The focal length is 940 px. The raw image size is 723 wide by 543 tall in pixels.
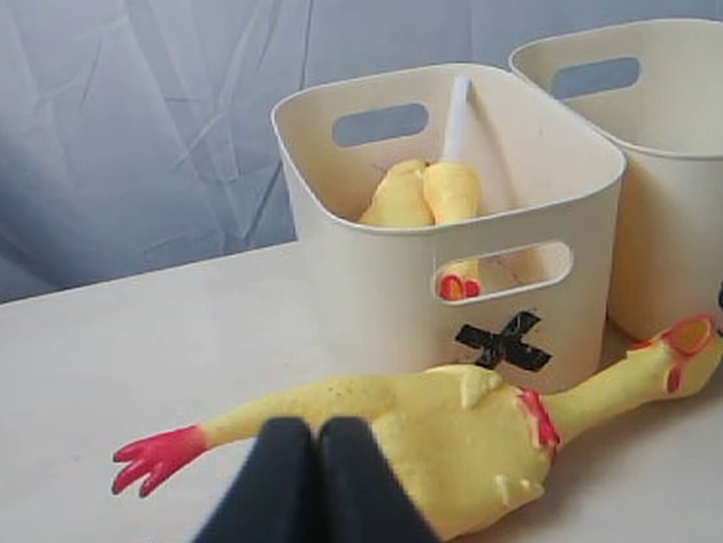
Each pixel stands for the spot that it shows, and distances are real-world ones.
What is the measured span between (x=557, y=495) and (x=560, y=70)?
0.371 meters

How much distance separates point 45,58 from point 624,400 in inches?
22.61

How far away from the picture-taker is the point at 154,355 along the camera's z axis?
0.665 meters

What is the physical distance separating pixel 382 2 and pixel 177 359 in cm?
39.4

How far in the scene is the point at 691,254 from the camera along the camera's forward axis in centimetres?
57.4

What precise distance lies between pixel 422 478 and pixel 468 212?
213 millimetres

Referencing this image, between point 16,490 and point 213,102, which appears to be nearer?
point 16,490

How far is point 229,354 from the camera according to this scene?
0.660 meters

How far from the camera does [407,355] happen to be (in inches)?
21.12

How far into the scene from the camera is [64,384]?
64.4 centimetres

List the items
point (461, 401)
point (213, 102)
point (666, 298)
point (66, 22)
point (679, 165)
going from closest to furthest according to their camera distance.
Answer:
point (461, 401) < point (679, 165) < point (666, 298) < point (66, 22) < point (213, 102)

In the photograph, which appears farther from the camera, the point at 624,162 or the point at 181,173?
the point at 181,173

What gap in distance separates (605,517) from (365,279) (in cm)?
17.5

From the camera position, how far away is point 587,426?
53.3 cm

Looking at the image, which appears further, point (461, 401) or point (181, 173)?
point (181, 173)

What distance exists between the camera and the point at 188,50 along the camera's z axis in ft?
2.737

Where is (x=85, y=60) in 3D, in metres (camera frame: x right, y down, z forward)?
(-0.247, -0.188, 0.826)

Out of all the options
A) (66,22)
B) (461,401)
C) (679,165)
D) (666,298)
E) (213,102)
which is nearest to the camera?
(461,401)

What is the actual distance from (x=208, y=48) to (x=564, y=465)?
494 mm

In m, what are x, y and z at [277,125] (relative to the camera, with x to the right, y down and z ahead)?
(-0.057, -0.099, 0.632)

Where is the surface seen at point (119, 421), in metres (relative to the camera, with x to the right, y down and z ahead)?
(-0.155, 0.096, 0.604)

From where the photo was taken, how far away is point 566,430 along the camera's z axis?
0.521m

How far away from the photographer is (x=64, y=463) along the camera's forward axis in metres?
0.574
